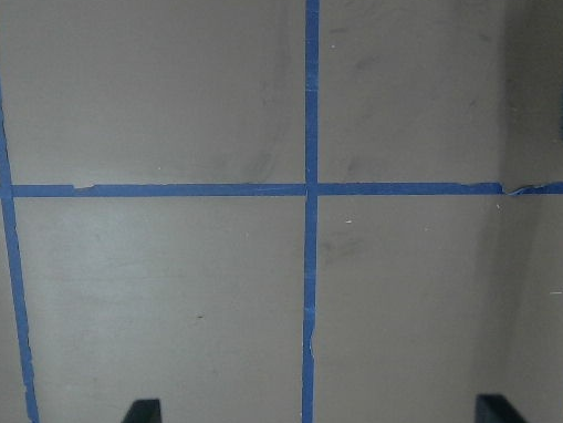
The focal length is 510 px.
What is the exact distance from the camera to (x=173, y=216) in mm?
418

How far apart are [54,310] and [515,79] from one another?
1.378 ft

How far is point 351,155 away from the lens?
40.7 centimetres

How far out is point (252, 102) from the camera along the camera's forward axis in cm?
39.8

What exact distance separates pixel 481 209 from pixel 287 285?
17.1cm

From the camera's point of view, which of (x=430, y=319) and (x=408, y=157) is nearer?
(x=408, y=157)

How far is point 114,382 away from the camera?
45.0 centimetres

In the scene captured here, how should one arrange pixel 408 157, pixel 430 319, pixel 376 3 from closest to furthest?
pixel 376 3, pixel 408 157, pixel 430 319

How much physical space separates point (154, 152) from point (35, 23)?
0.127 metres

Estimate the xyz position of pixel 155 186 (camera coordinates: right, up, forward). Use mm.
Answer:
(-101, 20, 412)

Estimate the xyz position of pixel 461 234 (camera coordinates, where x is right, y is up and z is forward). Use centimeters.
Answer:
(14.9, -1.9, 42.1)

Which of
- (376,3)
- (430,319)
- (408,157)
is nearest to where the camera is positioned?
(376,3)

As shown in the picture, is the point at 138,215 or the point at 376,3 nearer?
the point at 376,3

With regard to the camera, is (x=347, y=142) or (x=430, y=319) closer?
(x=347, y=142)

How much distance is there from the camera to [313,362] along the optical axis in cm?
44.6

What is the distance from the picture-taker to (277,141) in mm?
405

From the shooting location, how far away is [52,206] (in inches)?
16.37

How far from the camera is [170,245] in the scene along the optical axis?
423 mm

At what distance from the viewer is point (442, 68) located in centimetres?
39.3

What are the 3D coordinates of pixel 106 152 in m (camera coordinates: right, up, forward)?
(-0.139, 0.047, 0.406)

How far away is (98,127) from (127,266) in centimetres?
11.5

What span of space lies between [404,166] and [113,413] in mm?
334

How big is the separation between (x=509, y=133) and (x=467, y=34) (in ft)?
0.274
